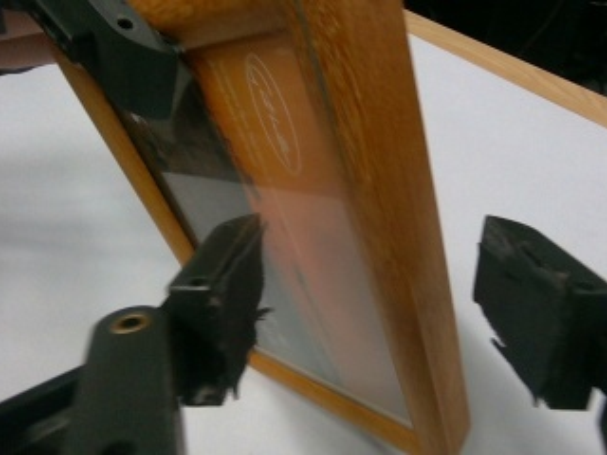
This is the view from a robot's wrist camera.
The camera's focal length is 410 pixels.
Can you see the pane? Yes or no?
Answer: yes
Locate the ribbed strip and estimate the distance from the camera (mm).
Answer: I don't see any ribbed strip in this image.
